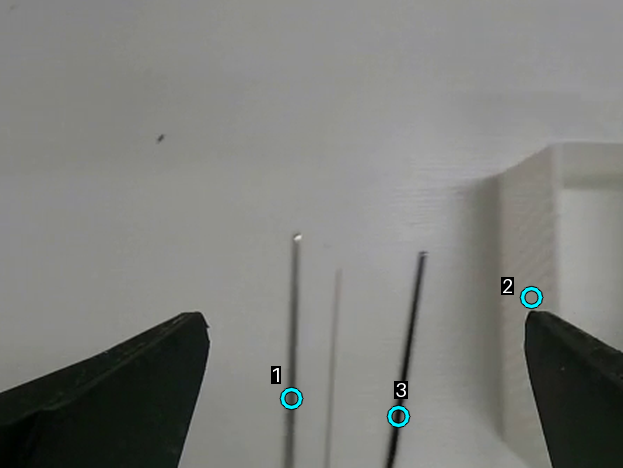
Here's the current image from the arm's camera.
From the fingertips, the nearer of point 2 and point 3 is point 2.
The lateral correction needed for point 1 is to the left.
